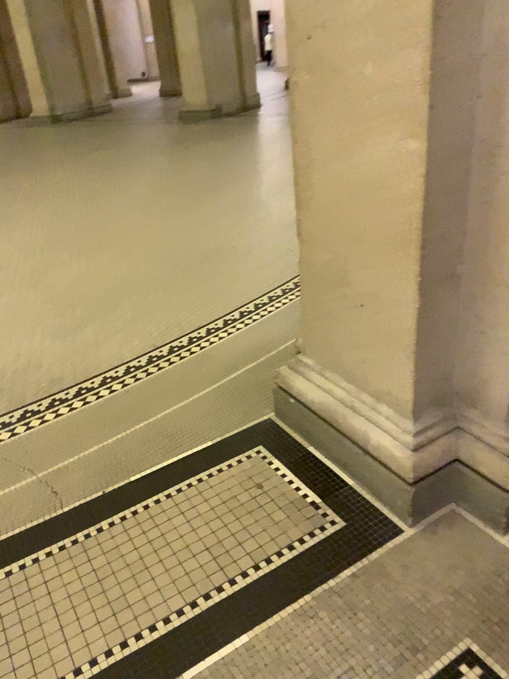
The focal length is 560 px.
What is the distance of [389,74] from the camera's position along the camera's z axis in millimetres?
1319

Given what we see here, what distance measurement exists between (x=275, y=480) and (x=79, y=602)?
0.70m

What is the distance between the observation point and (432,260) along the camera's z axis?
147 cm

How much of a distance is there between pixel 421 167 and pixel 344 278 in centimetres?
47

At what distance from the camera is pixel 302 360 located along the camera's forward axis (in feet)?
6.95

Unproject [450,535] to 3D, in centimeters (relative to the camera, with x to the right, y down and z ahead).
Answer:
(57, 59, 163)

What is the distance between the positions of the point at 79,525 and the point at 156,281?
2113 millimetres

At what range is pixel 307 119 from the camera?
162 centimetres

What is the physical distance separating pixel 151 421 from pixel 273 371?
590 mm

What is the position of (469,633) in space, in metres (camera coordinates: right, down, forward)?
(0.53, 0.73, 1.37)

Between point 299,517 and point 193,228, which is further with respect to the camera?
point 193,228

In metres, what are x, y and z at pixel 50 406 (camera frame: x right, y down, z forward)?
(-0.88, 0.32, 2.44)

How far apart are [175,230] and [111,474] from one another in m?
2.97

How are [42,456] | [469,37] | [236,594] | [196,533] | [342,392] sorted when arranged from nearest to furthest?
[469,37] < [236,594] < [196,533] < [342,392] < [42,456]

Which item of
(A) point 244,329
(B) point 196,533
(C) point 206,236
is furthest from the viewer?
(C) point 206,236

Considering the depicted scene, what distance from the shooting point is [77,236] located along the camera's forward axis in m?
4.79

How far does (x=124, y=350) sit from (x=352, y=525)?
1.58m

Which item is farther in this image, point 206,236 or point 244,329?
point 206,236

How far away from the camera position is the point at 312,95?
156 cm

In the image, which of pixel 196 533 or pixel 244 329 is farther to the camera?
pixel 244 329

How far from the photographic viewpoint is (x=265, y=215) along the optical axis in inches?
190

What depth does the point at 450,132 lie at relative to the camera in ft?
4.38

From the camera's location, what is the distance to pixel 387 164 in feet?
4.67
